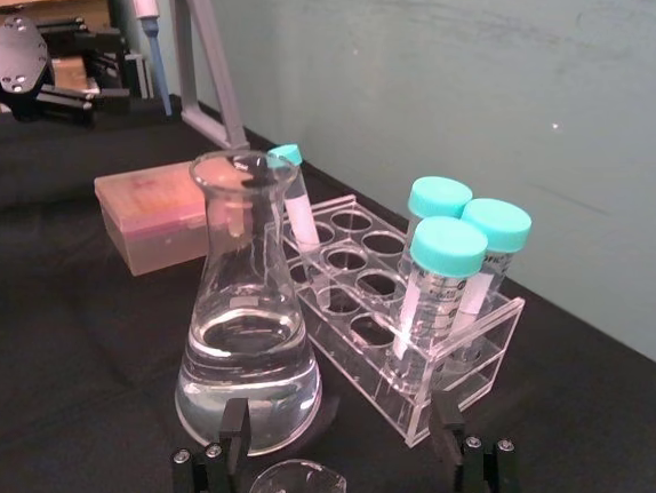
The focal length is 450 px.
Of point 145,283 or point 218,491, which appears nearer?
point 218,491

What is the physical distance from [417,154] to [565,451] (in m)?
0.603

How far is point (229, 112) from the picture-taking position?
1.899ft

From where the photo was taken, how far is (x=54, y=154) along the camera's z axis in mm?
548

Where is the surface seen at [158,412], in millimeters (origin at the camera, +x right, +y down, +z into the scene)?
(-99, 97, 258)

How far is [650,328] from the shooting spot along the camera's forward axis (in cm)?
58.1

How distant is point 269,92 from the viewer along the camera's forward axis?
1.087 meters

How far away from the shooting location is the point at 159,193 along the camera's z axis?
1.243 ft

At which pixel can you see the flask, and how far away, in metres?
(249, 344), 0.215 metres

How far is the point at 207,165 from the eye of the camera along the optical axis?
7.57 inches

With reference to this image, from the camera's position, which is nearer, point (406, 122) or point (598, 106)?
point (598, 106)

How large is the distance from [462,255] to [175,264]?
0.857ft

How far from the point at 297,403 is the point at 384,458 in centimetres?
5.8

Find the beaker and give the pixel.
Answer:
(288, 486)

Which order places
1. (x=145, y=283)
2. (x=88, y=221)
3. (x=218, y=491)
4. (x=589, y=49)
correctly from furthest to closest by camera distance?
(x=589, y=49)
(x=88, y=221)
(x=145, y=283)
(x=218, y=491)

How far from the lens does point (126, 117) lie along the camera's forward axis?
0.681m

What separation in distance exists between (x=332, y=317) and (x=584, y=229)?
46.7 centimetres

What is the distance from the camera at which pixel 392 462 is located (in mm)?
243

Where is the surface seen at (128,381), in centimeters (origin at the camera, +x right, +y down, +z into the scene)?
(-12.4, 8.4, 27.5)
